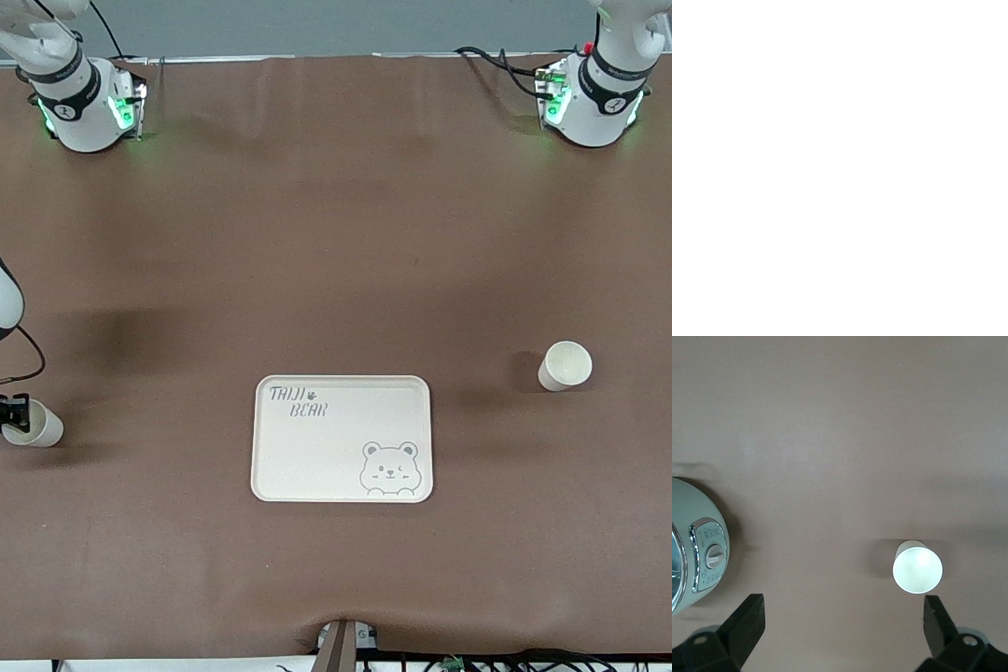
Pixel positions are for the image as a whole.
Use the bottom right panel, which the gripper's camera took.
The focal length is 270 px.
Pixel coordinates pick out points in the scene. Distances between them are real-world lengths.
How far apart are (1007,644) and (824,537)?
40.7 cm

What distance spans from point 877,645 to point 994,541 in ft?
0.999

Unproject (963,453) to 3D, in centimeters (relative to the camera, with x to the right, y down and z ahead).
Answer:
(21.8, -8.9, 46.2)

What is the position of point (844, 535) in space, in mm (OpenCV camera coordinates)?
(8, 59, 514)

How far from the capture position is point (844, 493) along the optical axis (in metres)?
0.504

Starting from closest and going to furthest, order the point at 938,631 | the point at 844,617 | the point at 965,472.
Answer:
the point at 938,631
the point at 965,472
the point at 844,617

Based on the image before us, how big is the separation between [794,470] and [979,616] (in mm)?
448

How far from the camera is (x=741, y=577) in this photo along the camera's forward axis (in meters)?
0.558

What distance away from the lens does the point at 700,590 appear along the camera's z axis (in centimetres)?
45.9

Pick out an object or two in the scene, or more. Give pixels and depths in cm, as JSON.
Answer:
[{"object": "cup", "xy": [917, 567], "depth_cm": 41.4}]

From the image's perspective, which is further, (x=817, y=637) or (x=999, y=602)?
(x=817, y=637)

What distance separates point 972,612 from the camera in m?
0.495

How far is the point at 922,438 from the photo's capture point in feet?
1.541

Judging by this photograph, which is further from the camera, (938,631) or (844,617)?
(844,617)

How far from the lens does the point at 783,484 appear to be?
1.702 ft

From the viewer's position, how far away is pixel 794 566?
53.7 centimetres

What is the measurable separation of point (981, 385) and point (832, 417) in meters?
0.262

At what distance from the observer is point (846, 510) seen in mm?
507
